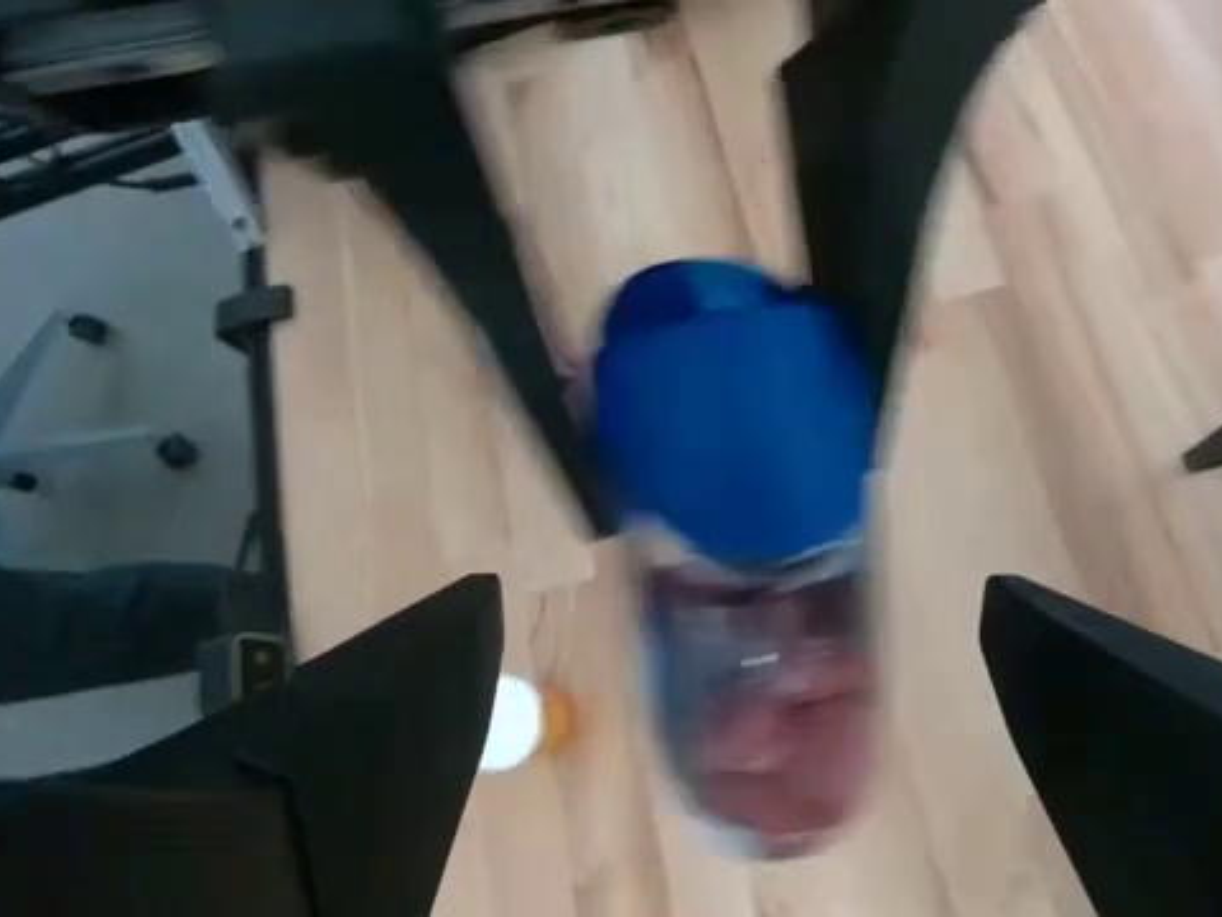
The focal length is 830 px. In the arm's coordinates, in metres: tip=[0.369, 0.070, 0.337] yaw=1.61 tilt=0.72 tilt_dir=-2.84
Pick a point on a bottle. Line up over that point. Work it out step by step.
Bottle: pixel (731, 510)
Where the gripper would land: (753, 606)
Gap right in the picture ≈ -0.002 m
Gap up in the picture ≈ 0.012 m
Picture right, in the arm's axes = (cos(yaw), sin(yaw)) = (cos(1.61), sin(1.61)) = (-0.039, 0.999)
Picture up, in the arm's axes = (-sin(yaw), cos(yaw)) = (-0.999, -0.039)
Move = gap right × picture right + gap up × picture up = -0.002 × (-0.039, 0.999) + 0.012 × (-0.999, -0.039) = (-0.012, -0.002) m
Goal = tip + move = (0.369, 0.070) + (-0.012, -0.002) = (0.357, 0.068) m
Length of the move = √((-0.012)² + (-0.002)²) = 0.012 m
Lined up to begin with (within 0.02 m)? 0.012 < 0.02, so yes
